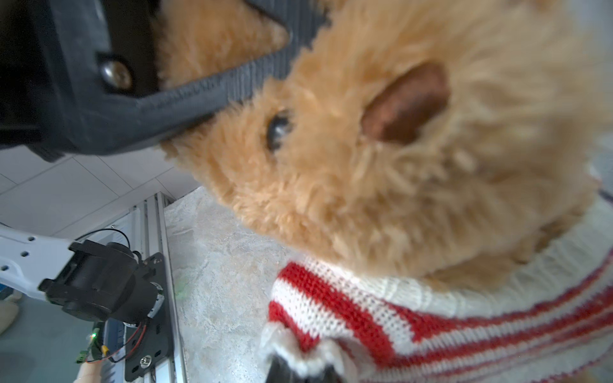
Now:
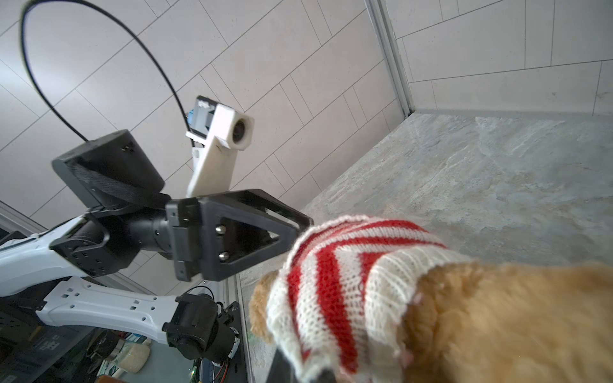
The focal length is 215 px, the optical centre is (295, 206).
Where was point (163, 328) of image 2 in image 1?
[41, 287]
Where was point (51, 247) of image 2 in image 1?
out of view
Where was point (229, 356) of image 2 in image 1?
[149, 316]
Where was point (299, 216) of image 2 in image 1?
moved
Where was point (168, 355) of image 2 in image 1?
[49, 312]
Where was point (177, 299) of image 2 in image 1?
[73, 246]
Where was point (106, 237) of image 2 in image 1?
out of view
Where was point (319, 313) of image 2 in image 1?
moved
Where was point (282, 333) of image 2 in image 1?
moved
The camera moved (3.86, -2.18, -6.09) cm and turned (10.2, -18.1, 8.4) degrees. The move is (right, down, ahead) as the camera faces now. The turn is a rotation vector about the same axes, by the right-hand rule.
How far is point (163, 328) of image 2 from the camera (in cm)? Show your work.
Match in image 1: (41, 287)
Lens distortion: small, but non-square pixels can throw off triangulation
Depth by eye: about 35.4 cm
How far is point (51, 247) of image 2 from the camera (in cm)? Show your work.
Match in image 1: out of view, so can't triangulate
Depth by eye: about 22.5 cm
